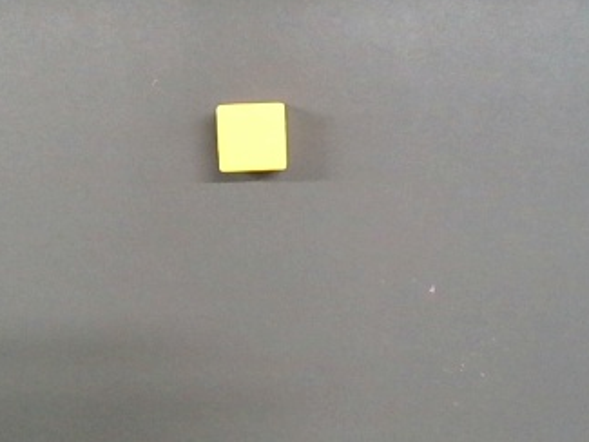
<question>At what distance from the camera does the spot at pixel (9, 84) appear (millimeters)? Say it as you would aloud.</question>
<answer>Five hundred sixty-four millimetres.</answer>
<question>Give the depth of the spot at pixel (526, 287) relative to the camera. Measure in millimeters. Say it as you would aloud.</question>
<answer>Five hundred ninety-one millimetres.</answer>
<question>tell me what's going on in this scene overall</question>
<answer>it's a view of a mostly empty grey surface with a single yellow block on it, casting a soft shadow. there are a few tiny pale specks on the surface too, but nothing else is around.</answer>
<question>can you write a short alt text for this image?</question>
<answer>a yellow square block sits on a plain grey surface.</answer>
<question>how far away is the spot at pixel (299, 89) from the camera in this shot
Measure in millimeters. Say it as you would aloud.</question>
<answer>Five hundred sixty-seven millimetres.</answer>
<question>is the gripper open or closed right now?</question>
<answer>can't tell, no gripper in view</answer>
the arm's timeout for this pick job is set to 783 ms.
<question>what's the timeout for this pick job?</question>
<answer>the timeout is set to 783 ms.</answer>
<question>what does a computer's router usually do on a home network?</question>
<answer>passes traffic between devices and the internet</answer>
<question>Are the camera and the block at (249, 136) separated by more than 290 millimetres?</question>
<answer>Yes.</answer>
